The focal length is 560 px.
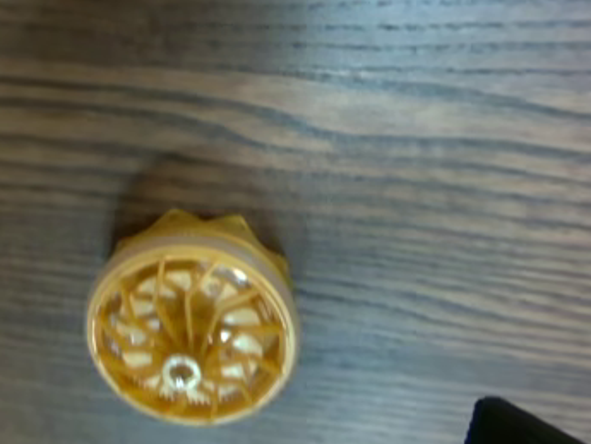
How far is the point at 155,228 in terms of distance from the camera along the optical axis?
0.434 ft

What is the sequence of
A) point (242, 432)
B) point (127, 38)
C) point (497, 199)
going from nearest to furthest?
point (127, 38)
point (497, 199)
point (242, 432)

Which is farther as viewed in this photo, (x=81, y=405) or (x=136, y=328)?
(x=81, y=405)

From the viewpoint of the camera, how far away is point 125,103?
131 millimetres

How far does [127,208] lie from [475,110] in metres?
0.087

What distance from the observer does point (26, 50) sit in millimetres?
124

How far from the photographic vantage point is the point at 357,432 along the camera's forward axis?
171mm

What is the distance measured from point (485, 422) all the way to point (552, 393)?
84 mm

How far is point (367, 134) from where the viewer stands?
138 millimetres

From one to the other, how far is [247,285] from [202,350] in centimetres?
1.9

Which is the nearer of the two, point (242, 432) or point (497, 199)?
point (497, 199)

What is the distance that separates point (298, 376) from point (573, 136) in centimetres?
9.2

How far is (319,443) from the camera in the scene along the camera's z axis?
0.172 m

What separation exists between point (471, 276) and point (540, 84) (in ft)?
0.162

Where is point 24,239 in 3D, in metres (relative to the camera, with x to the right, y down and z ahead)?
(-0.073, 0.005, 0.142)

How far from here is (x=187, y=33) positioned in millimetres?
126

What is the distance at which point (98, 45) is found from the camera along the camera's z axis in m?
0.125

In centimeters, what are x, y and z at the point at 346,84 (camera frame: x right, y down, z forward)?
(1.1, -3.2, 13.3)

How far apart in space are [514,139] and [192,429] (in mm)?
120

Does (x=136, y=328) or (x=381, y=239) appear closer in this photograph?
(x=136, y=328)

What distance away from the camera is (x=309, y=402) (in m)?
0.166

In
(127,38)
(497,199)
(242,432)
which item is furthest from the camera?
(242,432)

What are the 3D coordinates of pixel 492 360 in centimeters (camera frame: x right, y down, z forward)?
(5.3, 3.8, 16.4)
